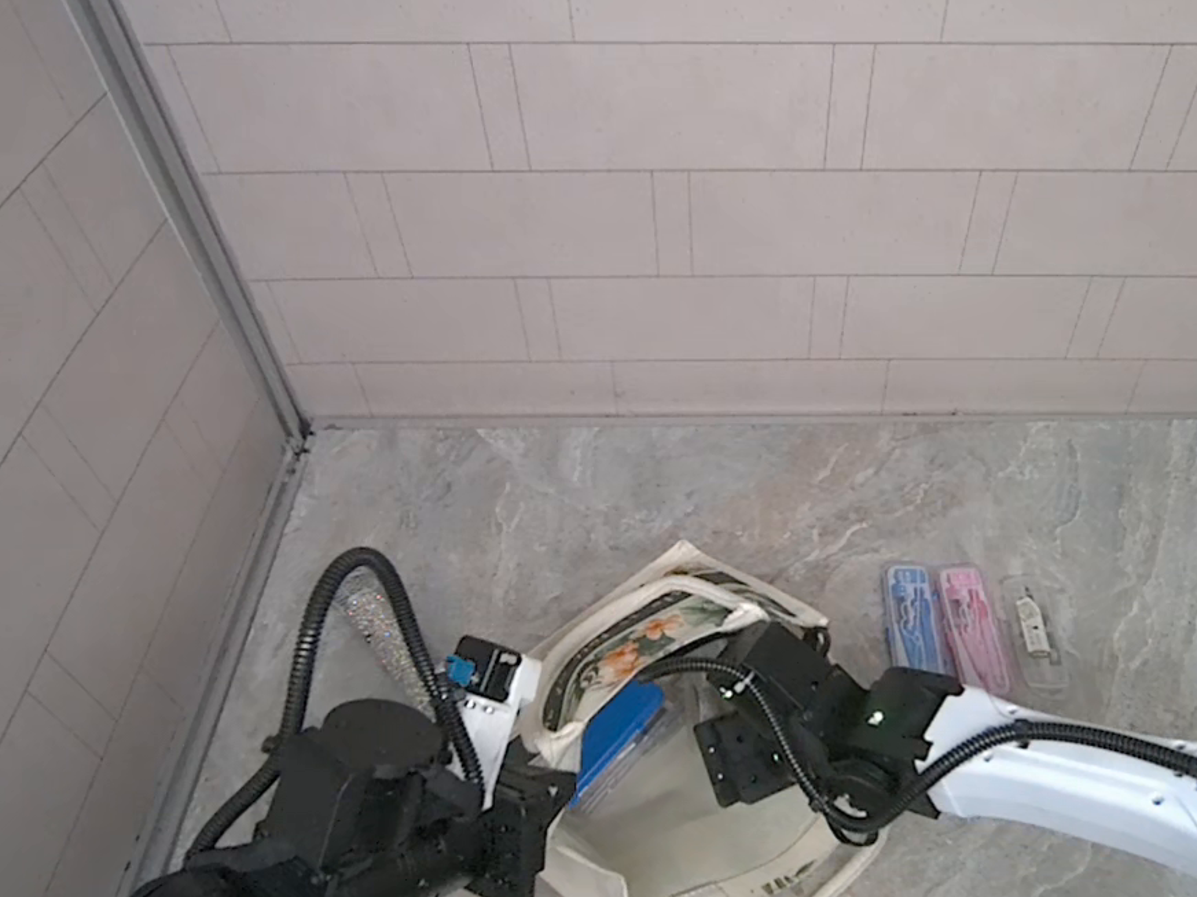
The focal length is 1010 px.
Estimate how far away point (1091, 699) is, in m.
0.973
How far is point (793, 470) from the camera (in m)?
1.169
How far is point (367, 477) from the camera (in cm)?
115.6
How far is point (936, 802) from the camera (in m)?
0.583
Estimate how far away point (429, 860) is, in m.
0.534
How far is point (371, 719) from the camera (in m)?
0.495
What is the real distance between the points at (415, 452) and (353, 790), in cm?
76.9
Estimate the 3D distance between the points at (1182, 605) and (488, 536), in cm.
73.6
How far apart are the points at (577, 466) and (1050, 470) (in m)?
0.544
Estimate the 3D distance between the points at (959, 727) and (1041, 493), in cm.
63.2
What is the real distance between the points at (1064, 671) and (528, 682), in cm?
59.5
